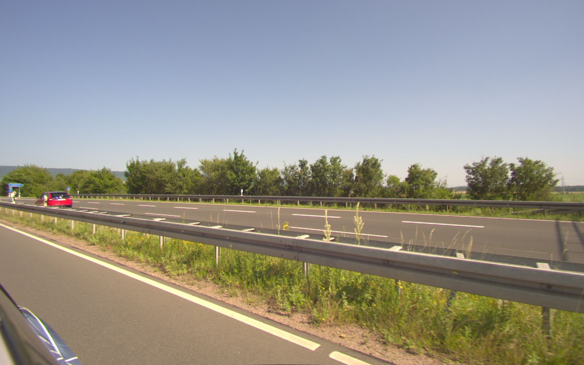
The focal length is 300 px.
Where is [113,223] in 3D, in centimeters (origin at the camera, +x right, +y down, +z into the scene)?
(-436, 103, 762)

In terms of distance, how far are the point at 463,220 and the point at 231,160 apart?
23.3 meters

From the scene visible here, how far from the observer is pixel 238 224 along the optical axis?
527 inches

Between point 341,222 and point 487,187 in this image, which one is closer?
point 341,222

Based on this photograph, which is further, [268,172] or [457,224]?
[268,172]

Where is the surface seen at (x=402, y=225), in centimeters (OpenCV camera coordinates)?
(472, 173, 1241)

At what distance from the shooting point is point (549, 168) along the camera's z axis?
1869 cm

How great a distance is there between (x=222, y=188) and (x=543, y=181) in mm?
29259

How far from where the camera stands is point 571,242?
8.25 metres

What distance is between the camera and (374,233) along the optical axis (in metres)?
10.4

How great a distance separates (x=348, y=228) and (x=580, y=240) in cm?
673

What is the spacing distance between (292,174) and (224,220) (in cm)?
1372

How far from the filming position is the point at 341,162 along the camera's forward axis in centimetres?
2594

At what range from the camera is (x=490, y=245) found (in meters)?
8.13

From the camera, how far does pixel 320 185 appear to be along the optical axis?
2893cm

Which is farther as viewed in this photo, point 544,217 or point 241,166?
point 241,166

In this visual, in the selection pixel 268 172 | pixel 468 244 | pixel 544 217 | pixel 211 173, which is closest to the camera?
pixel 468 244

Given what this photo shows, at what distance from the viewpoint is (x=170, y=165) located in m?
40.2

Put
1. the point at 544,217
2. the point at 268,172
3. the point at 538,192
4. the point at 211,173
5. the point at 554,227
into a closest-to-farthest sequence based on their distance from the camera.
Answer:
the point at 554,227 < the point at 544,217 < the point at 538,192 < the point at 268,172 < the point at 211,173

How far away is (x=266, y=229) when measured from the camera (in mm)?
11922

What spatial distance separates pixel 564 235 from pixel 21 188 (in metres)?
101

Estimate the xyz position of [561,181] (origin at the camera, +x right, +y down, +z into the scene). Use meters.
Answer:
(16.97, -0.01, 18.78)

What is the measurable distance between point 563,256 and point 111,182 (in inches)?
2595
